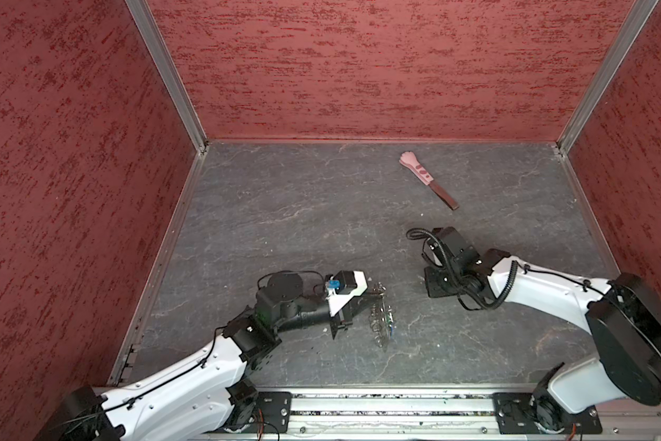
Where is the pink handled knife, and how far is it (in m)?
(409, 159), 1.153 m
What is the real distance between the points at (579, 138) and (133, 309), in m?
1.355
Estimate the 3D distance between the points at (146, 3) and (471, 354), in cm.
111.4
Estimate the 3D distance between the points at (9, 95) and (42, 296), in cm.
34.2
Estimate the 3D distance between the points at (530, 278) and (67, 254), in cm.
82.2
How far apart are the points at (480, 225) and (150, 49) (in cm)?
99.0
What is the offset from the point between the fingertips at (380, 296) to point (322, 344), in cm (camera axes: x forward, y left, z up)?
11.5, 12.2, -14.0
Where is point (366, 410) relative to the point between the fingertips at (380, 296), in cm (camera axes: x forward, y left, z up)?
4.0, 2.7, -24.1
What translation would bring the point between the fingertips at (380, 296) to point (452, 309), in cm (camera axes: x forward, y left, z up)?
16.9, -17.5, -8.2
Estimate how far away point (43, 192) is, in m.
0.665
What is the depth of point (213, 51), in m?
1.024
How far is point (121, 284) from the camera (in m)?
0.877
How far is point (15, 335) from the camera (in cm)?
60.9
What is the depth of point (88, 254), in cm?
76.7
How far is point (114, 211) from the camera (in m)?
0.851
